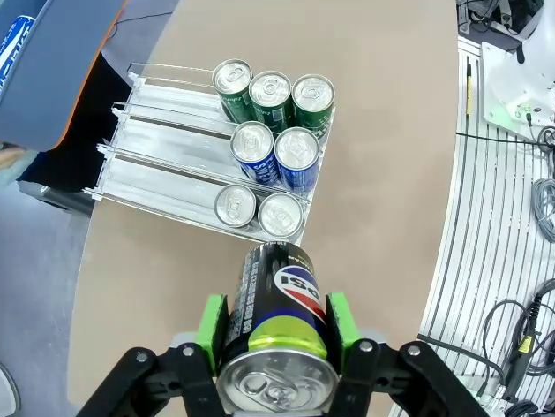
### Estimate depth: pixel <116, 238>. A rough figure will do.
around 20 inches

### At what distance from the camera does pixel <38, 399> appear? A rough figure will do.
around 52 inches

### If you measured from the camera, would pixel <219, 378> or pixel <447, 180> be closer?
pixel <219, 378>

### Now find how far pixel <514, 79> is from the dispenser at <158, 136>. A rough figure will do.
around 30 inches

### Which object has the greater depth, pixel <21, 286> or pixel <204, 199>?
pixel <21, 286>

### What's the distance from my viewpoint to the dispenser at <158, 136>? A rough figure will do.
around 20 inches

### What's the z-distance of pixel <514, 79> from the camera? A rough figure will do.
around 21 inches

